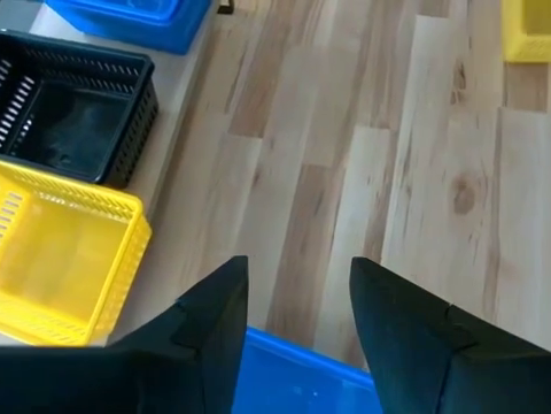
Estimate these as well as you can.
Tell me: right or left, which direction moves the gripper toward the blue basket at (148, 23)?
Left
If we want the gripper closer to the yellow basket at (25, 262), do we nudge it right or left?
Left
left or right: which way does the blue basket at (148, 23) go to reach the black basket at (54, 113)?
Left
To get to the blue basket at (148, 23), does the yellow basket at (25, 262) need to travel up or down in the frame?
Up
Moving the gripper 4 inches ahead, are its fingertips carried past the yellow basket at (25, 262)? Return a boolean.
False
